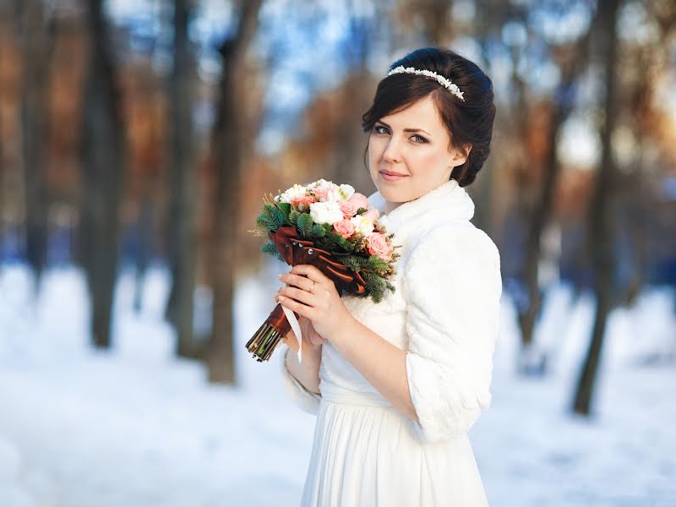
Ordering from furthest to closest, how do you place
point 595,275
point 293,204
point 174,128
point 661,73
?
1. point 661,73
2. point 174,128
3. point 595,275
4. point 293,204

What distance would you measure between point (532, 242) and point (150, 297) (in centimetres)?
1656

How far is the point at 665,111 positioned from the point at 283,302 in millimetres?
17036

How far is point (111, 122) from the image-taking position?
34.1 feet

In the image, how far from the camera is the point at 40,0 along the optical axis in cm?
1561

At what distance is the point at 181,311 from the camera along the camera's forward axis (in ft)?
34.8

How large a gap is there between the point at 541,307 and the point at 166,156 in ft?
27.1

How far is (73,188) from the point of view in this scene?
81.4 feet

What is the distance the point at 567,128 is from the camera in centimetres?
1244

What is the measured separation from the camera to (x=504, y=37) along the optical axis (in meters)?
12.4

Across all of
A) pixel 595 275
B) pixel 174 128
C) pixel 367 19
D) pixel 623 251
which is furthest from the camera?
pixel 623 251

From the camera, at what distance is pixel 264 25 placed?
594 inches

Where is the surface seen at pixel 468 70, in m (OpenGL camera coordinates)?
(0.39, 0.55, -2.20)

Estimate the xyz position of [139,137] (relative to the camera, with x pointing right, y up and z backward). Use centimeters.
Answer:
(-573, 336, -2134)

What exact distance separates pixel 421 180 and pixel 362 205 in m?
0.23

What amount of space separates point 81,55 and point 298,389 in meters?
18.3

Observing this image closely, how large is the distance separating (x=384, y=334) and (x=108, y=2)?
31.9ft

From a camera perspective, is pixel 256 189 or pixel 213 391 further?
pixel 256 189

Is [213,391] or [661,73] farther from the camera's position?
[661,73]

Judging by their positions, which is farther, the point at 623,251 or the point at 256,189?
the point at 256,189

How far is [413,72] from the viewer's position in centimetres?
219

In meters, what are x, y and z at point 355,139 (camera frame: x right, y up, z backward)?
(0.41, 2.71, -17.37)

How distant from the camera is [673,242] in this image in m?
33.1
